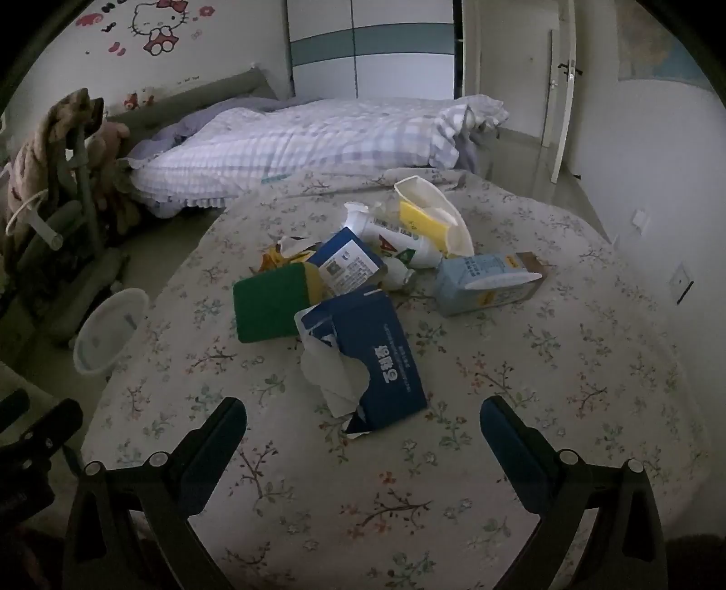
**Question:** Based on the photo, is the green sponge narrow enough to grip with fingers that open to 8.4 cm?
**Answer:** Yes

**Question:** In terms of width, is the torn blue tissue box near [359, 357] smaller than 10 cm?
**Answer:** Yes

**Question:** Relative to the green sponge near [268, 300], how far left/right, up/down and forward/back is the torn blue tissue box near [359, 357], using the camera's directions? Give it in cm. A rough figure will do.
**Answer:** right by 8, then down by 4, then back by 3

